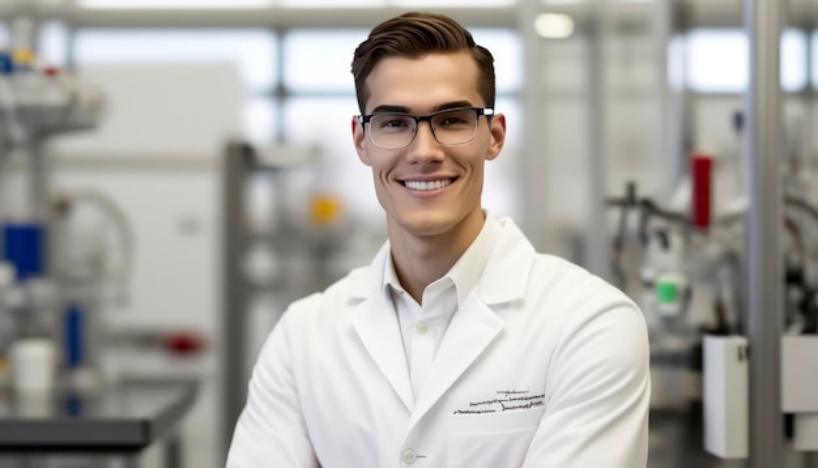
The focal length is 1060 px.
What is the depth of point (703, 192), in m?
1.888
